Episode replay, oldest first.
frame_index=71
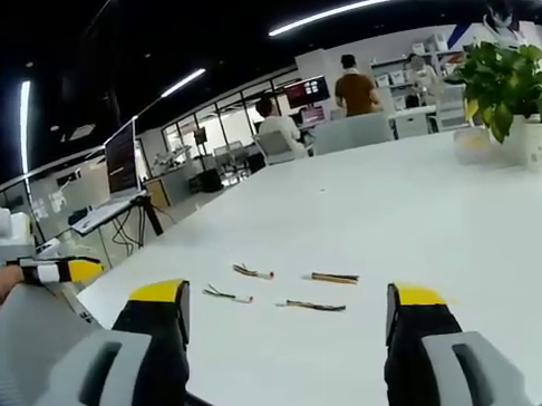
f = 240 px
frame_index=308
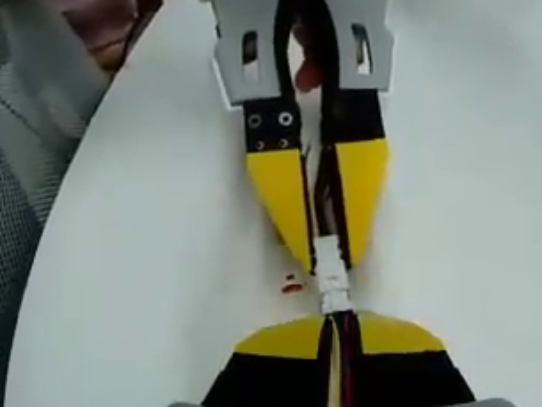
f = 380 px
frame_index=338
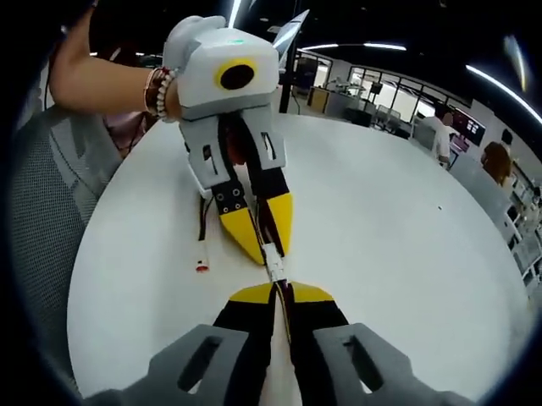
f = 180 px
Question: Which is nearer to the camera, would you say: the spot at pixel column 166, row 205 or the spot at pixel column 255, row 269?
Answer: the spot at pixel column 255, row 269

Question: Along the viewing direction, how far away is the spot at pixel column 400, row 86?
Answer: approx. 3.41 meters

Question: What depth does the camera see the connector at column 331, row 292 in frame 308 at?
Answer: approx. 0.14 meters

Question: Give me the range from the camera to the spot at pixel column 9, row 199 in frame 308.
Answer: approx. 0.23 meters

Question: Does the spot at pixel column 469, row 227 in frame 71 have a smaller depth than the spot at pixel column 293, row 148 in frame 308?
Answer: no

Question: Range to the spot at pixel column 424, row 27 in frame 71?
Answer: approx. 3.61 meters

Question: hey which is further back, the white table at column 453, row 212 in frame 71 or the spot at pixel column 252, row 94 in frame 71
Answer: the spot at pixel column 252, row 94 in frame 71

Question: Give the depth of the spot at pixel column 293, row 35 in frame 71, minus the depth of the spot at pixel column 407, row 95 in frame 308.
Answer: 3.89 meters

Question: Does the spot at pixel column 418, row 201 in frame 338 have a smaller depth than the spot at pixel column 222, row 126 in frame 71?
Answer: yes

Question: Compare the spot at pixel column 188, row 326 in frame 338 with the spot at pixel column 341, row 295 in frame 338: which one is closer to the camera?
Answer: the spot at pixel column 188, row 326 in frame 338

